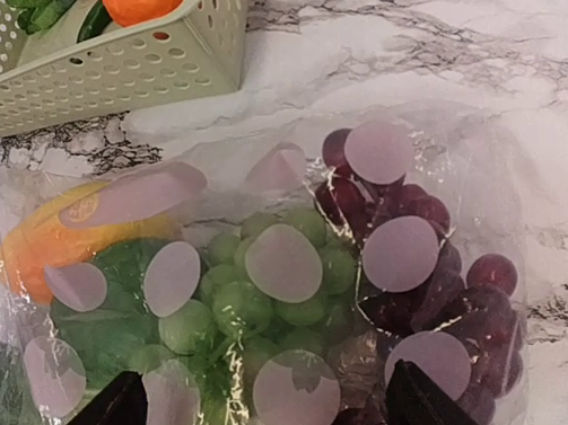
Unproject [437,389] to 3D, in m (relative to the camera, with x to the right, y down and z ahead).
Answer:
(0.036, 0.042, 0.080)

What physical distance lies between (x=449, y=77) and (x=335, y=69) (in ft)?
0.221

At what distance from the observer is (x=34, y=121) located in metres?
0.261

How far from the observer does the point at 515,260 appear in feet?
0.546

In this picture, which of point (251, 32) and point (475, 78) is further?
point (251, 32)

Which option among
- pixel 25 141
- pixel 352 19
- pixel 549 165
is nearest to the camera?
pixel 549 165

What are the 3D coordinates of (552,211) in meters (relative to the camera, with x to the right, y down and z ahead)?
(0.137, 0.001, 0.166)

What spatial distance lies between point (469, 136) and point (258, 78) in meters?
0.130

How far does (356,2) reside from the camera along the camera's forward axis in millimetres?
227

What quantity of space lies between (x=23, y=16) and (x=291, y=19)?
0.303 metres

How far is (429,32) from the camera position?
208 mm

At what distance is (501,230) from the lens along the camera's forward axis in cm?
17.2

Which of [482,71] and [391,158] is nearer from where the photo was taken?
[391,158]

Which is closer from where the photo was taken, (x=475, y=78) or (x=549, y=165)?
(x=549, y=165)

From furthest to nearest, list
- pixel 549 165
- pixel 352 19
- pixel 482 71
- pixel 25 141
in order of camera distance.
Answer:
1. pixel 25 141
2. pixel 352 19
3. pixel 482 71
4. pixel 549 165

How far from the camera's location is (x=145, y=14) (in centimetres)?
21.8

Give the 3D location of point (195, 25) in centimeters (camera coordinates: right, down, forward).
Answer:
(-4.1, -8.8, 16.5)

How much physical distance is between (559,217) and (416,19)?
14.3 centimetres

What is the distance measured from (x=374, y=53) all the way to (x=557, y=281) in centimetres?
16.2

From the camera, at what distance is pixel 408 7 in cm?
21.6

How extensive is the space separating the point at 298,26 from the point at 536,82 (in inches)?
6.04

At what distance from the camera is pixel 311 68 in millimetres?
224

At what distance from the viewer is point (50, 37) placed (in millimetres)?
315
